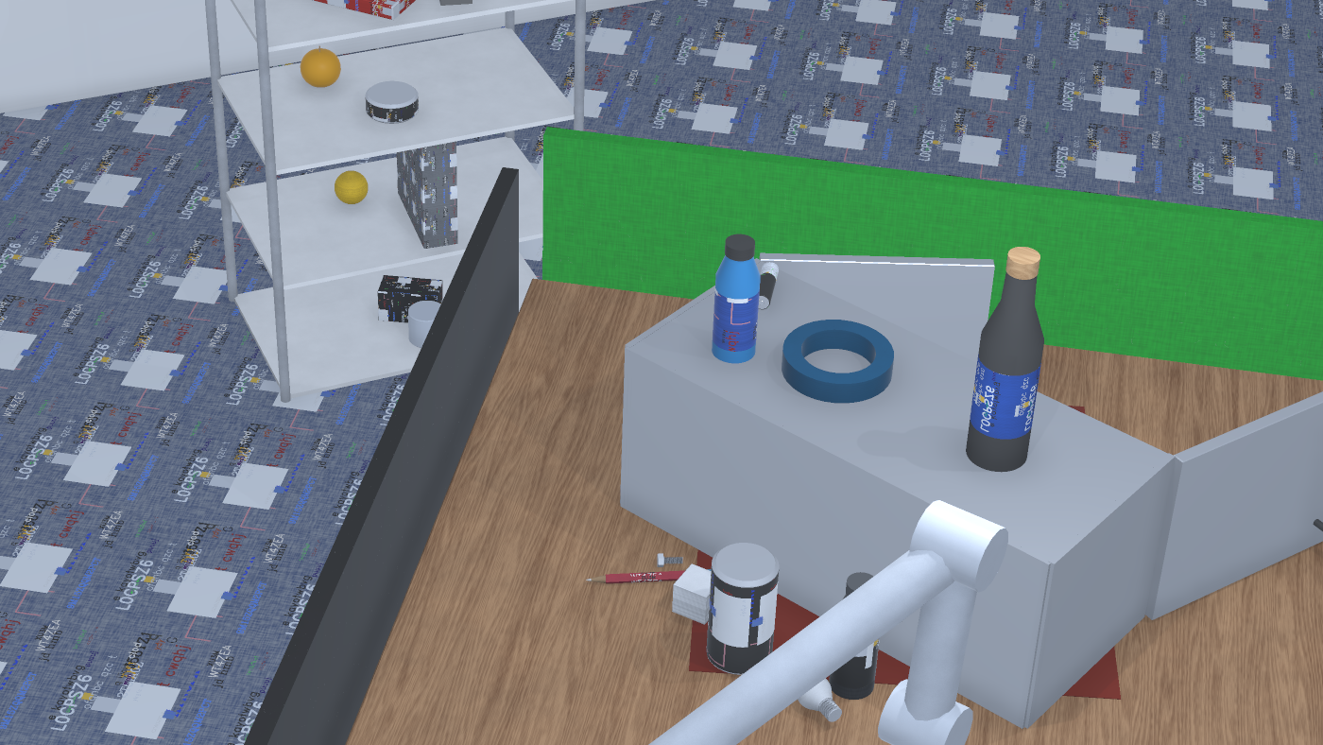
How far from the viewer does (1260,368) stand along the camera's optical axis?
3107 millimetres

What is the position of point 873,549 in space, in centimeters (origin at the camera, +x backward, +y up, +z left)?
(-250.7, -17.4, -20.9)

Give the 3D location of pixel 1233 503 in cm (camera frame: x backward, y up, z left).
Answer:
(-258.6, -13.3, -58.1)

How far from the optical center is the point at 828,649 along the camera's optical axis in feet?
6.891

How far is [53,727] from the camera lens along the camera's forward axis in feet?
11.762

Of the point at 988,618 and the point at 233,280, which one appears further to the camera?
the point at 233,280

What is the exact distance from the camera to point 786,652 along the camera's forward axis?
83.00 inches

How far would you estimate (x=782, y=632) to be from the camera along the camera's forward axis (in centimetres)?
258.4

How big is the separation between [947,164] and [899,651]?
2476 millimetres

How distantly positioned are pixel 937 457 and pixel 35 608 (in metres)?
1.789

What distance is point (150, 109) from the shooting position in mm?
4979

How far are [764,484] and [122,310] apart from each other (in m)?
2.133

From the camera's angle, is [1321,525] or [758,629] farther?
[1321,525]

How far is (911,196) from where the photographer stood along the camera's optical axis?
3.055 meters

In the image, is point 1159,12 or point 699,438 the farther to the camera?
point 1159,12

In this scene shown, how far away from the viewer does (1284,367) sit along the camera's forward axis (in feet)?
10.169

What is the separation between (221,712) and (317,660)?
4.308 feet

